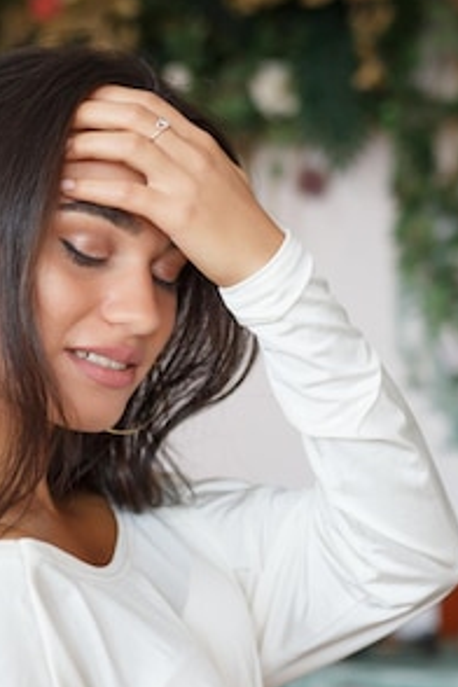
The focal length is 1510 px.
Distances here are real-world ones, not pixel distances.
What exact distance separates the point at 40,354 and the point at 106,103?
0.17 m

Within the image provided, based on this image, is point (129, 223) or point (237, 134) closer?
point (129, 223)

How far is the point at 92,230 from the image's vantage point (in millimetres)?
1017

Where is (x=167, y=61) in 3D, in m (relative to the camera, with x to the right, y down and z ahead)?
(-0.15, -0.67, 3.61)

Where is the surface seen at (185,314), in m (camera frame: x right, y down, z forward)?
(-0.04, -0.02, 1.23)

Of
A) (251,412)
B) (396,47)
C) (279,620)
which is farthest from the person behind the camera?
(396,47)

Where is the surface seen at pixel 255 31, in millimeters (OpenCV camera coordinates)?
(61, -726, 3569)

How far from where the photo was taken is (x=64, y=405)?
104cm

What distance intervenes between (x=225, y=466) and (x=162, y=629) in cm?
103

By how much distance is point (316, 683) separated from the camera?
130 inches

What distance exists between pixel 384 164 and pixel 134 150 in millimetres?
2747

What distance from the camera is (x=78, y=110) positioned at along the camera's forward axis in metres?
1.02

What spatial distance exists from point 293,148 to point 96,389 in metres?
2.67

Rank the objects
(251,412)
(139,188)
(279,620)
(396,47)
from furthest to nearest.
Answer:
1. (396,47)
2. (251,412)
3. (279,620)
4. (139,188)

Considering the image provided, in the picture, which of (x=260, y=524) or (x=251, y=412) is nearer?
(x=260, y=524)

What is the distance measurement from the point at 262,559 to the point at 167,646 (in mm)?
221

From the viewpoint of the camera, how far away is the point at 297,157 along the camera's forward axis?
12.2ft

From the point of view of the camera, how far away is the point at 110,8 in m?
3.52

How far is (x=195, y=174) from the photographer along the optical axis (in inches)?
39.0

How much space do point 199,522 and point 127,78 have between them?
14.5 inches

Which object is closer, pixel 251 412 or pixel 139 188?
pixel 139 188

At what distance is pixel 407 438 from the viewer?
3.42 feet

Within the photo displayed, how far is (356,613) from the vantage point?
1.17 m
